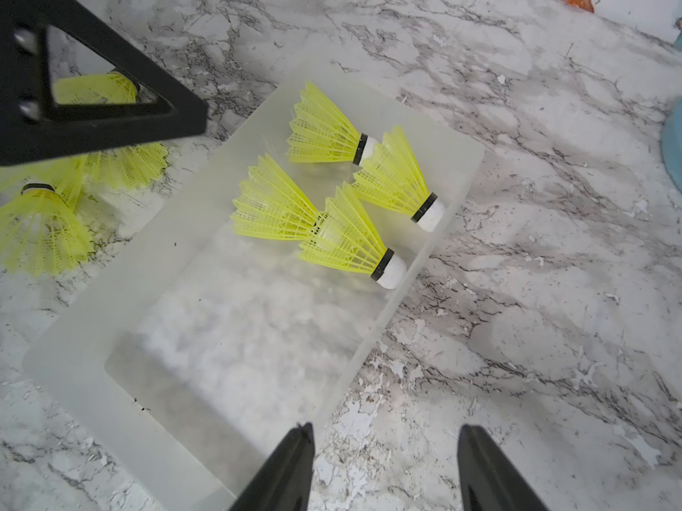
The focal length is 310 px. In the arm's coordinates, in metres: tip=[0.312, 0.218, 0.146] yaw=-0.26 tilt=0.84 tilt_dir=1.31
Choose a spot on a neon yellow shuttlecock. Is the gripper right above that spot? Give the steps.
Neon yellow shuttlecock: pixel (343, 244)
Going straight down, the gripper lands at: (378, 423)
Error right in the image ≈ -0.026 m
Error up in the image ≈ 0.108 m
Image right, in the arm's axes = (cos(yaw), sin(yaw)) = (cos(-0.26), sin(-0.26)) = (0.966, -0.257)
Image up, in the arm's axes = (-sin(yaw), cos(yaw)) = (0.257, 0.966)
Move = error right × image right + error up × image up = -0.026 × (0.966, -0.257) + 0.108 × (0.257, 0.966) = (0.003, 0.111) m
Target = tip + move = (0.312, 0.218) + (0.003, 0.111) = (0.315, 0.329) m
Distance to move = √(0.003² + 0.111²) = 0.111 m
Lined up (within 0.02 m)? 0.111 ≥ 0.02, so no
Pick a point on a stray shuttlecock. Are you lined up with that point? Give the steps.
Stray shuttlecock: pixel (389, 181)
Going straight down, the gripper lands at: (378, 423)
Error right in the image ≈ 0.007 m
Error up in the image ≈ 0.158 m
Image right, in the arm's axes = (cos(yaw), sin(yaw)) = (cos(-0.26), sin(-0.26)) = (0.966, -0.257)
Image up, in the arm's axes = (-sin(yaw), cos(yaw)) = (0.257, 0.966)
Move = error right × image right + error up × image up = 0.007 × (0.966, -0.257) + 0.158 × (0.257, 0.966) = (0.047, 0.151) m
Target = tip + move = (0.312, 0.218) + (0.047, 0.151) = (0.359, 0.369) m
Distance to move = √(0.047² + 0.151²) = 0.158 m
Lined up (within 0.02 m)? 0.158 ≥ 0.02, so no
